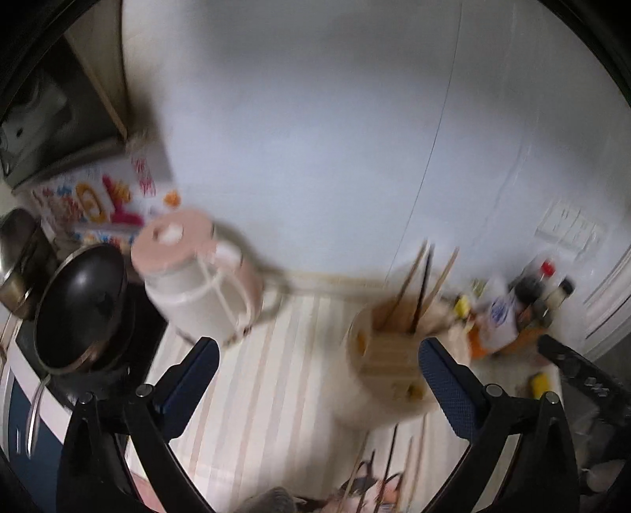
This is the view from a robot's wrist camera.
Can the camera see the pink-lidded kettle right now? Return a boolean.

True

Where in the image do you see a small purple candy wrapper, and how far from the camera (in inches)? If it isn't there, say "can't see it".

can't see it

